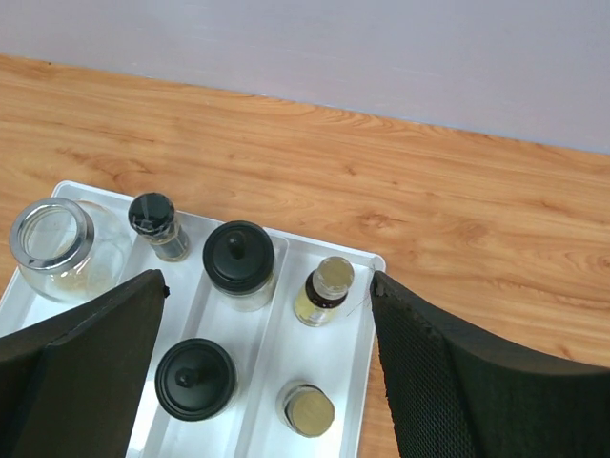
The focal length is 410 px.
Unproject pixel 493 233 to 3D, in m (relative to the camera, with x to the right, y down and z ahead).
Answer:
(0.223, 0.005, 0.502)

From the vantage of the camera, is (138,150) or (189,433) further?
(138,150)

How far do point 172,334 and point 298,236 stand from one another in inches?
6.68

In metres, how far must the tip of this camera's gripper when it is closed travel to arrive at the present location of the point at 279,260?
0.307

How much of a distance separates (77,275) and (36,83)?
12.77 inches

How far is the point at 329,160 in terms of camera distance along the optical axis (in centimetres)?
51.9

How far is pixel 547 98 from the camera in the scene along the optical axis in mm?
480

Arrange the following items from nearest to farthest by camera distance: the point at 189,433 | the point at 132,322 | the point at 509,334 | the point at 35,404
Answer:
the point at 35,404, the point at 132,322, the point at 189,433, the point at 509,334

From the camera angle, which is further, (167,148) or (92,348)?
(167,148)

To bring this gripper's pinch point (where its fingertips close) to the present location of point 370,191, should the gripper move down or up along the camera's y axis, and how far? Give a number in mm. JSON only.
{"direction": "up", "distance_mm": 65}

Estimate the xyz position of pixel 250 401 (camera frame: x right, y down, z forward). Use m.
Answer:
(-0.056, 0.173, 0.408)

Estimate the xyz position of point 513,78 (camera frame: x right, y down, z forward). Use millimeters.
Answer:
(227, -164, 459)

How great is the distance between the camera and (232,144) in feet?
1.691

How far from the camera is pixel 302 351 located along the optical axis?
1.419 feet

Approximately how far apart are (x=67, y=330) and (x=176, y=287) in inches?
14.59

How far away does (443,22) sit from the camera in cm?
40.6

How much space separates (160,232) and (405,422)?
304 mm

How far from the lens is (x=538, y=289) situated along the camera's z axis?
1.578ft

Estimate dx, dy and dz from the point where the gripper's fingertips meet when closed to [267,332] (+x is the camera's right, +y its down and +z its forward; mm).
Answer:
(-25, 90, 282)

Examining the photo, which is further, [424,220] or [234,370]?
[424,220]

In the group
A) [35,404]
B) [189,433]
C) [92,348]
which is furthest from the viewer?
[189,433]

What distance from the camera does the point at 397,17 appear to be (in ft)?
1.338

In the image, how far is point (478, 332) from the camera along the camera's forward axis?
0.092m

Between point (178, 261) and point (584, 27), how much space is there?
0.463m

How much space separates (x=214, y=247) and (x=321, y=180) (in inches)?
7.87

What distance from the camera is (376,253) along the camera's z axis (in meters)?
0.480

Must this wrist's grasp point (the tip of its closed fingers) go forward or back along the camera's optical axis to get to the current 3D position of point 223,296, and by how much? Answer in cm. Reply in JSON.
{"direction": "forward", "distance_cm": 25.0}
